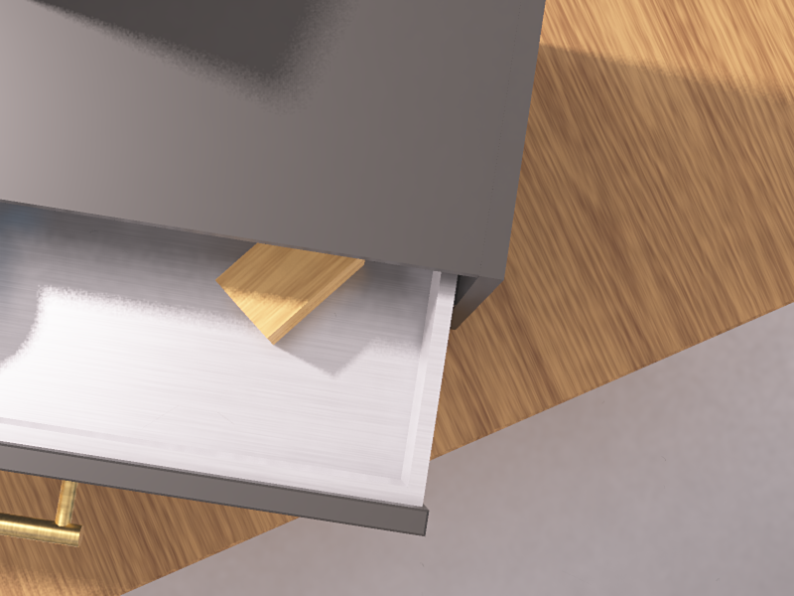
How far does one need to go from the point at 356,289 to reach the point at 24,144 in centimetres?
21.8

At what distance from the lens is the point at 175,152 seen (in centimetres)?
65.3

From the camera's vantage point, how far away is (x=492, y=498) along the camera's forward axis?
5.176ft

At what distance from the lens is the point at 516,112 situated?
2.160 feet

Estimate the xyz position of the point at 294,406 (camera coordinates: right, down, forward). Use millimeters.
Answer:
(-56, 60, 793)

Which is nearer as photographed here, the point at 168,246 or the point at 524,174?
the point at 168,246

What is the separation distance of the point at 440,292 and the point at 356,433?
0.444ft

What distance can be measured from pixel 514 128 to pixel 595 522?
38.95 inches

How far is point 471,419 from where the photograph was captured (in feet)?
3.158

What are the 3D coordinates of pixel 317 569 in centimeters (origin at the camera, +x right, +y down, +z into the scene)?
(-8.7, 29.4, 156.5)

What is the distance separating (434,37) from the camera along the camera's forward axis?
661 millimetres

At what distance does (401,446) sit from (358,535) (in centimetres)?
79.8

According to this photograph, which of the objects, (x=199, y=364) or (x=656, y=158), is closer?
(x=199, y=364)

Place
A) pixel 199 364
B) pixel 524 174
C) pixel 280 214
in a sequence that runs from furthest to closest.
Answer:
pixel 524 174 > pixel 199 364 > pixel 280 214

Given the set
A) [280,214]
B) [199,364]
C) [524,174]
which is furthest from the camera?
[524,174]

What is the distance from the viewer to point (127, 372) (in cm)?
79.2

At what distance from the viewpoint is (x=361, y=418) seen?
79.4cm

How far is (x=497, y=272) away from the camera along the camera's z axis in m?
0.651

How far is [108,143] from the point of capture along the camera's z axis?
65.2 cm

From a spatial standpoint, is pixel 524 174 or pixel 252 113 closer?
pixel 252 113

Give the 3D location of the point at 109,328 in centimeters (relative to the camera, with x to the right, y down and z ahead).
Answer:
(-15.8, 1.7, 79.4)

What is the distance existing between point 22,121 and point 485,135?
210 mm

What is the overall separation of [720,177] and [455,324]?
21.6 centimetres
